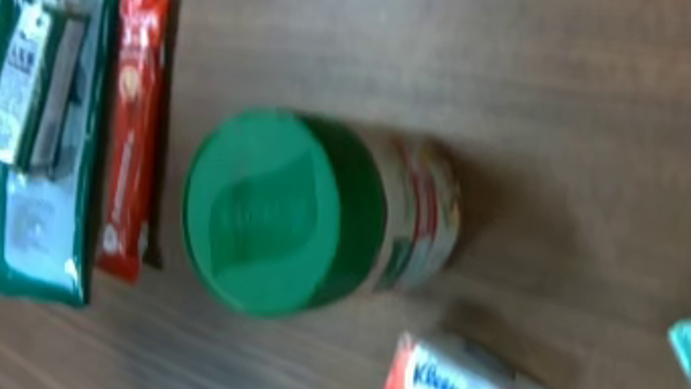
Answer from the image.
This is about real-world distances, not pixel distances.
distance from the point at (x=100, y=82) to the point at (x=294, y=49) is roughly 5.2 inches
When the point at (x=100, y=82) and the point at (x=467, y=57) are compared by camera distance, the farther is the point at (x=100, y=82).
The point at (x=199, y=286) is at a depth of 13.7 inches.
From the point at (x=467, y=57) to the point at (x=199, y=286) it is 7.2 inches.
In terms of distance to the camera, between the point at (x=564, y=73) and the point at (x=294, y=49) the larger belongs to the point at (x=294, y=49).
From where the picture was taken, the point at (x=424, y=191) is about 9.0 inches away.
